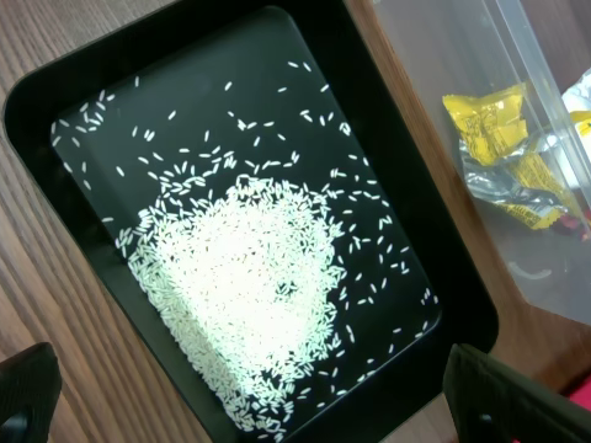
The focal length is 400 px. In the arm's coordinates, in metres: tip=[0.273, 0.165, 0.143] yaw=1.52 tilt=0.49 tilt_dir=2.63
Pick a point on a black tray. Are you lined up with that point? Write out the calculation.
Black tray: at (129, 53)
Spot straight below the gripper: (195, 273)
Gap right in the image ≈ -0.037 m
Gap up in the image ≈ 0.121 m
Image right, in the arm's axes = (cos(yaw), sin(yaw)) = (cos(1.52), sin(1.52)) = (0.051, 0.999)
Image up, in the arm's axes = (-sin(yaw), cos(yaw)) = (-0.999, 0.051)
Move = gap right × image right + gap up × image up = -0.037 × (0.051, 0.999) + 0.121 × (-0.999, 0.051) = (-0.123, -0.031) m
Target = tip + move = (0.273, 0.165) + (-0.123, -0.031) = (0.150, 0.134) m
Distance to move = √((-0.123)² + (-0.031)²) = 0.127 m
Lined up (within 0.02 m)? 0.127 ≥ 0.02, so no
